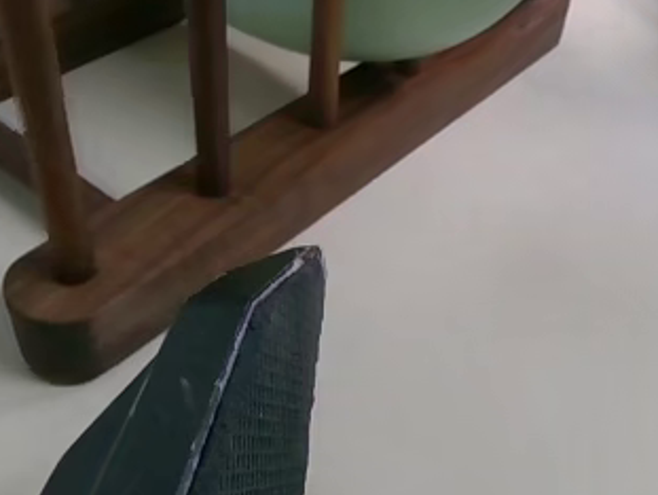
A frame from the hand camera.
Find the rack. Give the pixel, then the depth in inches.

<267, 189>, 8.3 inches

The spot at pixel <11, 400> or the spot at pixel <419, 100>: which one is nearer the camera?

spot at pixel <11, 400>

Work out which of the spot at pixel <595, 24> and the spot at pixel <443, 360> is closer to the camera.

spot at pixel <443, 360>

